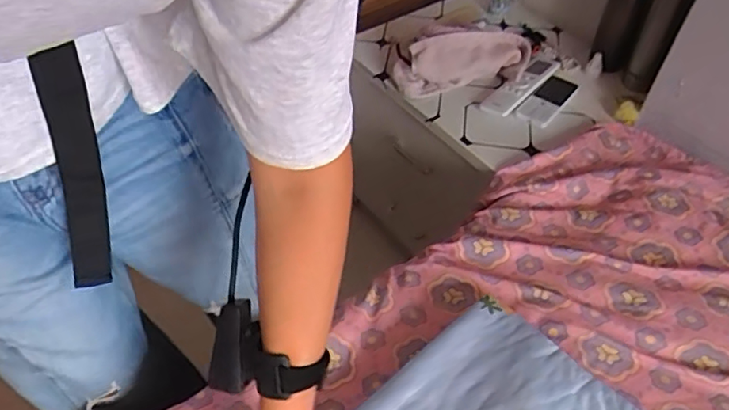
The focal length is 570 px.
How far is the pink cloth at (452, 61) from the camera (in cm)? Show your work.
Endpoints: (391, 68), (529, 42)
True size ~ 24.3 cm
Apparent size = sqrt((529 - 391)**2 + (68 - 42)**2) = 140 px
Depth = focal length * true size / apparent size = 570 * 24.3 / 140 = 98.9 cm
